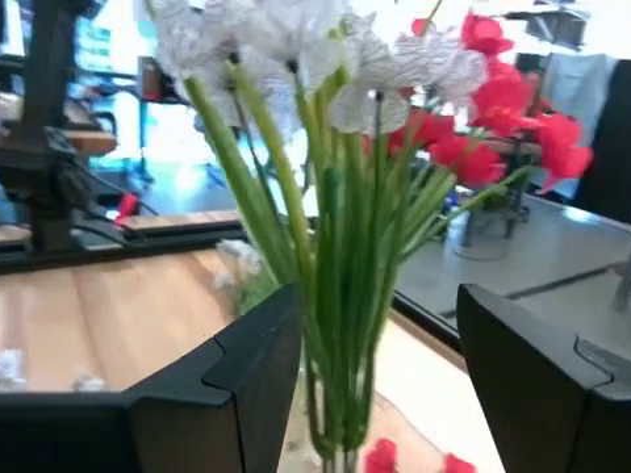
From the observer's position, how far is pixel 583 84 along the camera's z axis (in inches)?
168.18

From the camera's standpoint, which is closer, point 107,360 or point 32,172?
point 107,360

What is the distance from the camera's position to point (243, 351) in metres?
0.070

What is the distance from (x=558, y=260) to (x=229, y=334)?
3775 millimetres

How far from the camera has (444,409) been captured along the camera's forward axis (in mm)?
404

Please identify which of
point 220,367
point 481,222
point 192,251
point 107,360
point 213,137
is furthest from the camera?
point 481,222

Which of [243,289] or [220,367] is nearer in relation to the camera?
[220,367]

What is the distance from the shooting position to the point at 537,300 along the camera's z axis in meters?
2.599

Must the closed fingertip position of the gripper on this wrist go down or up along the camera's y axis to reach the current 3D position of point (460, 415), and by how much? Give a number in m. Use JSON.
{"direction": "down", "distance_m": 0.153}

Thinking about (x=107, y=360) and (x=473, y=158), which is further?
(x=107, y=360)

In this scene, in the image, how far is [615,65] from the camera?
13.349 ft

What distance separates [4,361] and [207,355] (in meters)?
0.381

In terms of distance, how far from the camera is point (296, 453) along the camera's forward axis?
0.323 m

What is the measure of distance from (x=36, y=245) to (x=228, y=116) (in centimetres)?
58.9

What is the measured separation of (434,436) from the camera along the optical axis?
0.371 meters

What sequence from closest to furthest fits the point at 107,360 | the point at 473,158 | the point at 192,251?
the point at 473,158 < the point at 107,360 < the point at 192,251

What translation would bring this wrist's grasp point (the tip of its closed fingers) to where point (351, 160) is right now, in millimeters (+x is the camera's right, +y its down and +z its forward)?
(-8, -41, 24)

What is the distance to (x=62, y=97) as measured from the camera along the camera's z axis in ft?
1.837

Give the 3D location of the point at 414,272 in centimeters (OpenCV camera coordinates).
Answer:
(66.4, 24.0, 281.8)

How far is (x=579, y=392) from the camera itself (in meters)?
0.059

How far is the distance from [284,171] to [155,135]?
4.030 meters

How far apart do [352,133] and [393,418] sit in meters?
0.332

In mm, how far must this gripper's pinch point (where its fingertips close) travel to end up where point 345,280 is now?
32

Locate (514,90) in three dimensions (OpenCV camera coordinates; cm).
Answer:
(7.6, -5.6, 15.7)

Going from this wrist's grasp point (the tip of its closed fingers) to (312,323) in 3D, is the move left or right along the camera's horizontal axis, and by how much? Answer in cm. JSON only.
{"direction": "left", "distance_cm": 2.0}

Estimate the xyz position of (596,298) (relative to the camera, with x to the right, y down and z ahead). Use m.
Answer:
(1.869, 0.417, 2.699)

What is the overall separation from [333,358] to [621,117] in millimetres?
5173
